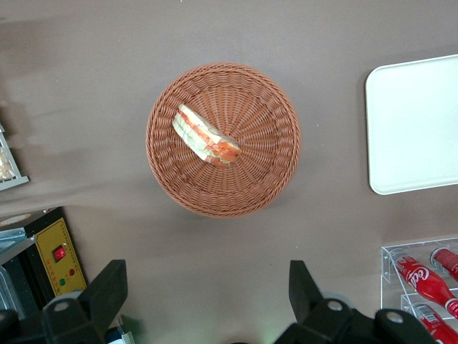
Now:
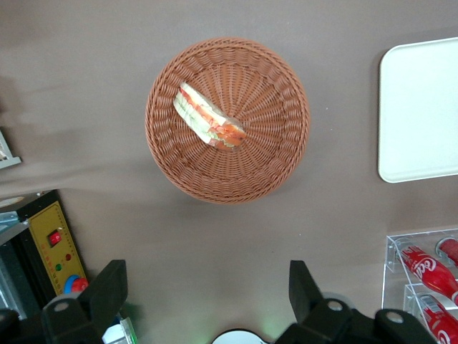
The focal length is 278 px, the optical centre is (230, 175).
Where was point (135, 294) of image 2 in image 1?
[137, 309]
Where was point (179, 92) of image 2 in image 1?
[178, 113]
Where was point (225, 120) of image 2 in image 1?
[220, 138]
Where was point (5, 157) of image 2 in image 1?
[14, 176]
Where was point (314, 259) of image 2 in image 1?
[311, 271]
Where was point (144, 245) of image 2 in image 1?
[145, 259]
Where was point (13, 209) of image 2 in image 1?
[20, 226]
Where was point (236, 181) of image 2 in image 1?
[233, 196]
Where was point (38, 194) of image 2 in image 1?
[44, 211]
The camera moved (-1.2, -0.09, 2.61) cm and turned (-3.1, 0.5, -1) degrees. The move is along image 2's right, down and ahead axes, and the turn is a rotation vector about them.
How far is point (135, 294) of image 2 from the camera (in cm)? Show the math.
In image 1: (137, 309)
Lens distortion: small
Without the rotation = (137, 309) rotated by (3.1, -0.5, 1) degrees = (134, 290)
Parallax in y = 290 - 294 = -4 px, too small to triangulate
Estimated depth ~ 65.2 cm
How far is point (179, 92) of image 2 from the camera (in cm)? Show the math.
In image 1: (178, 113)
Lens distortion: small
Without the rotation = (178, 113) rotated by (3.1, -0.5, 1) degrees = (176, 96)
Parallax in y = 96 - 92 = 4 px, too small to triangulate
Estimated depth ~ 50.7 cm
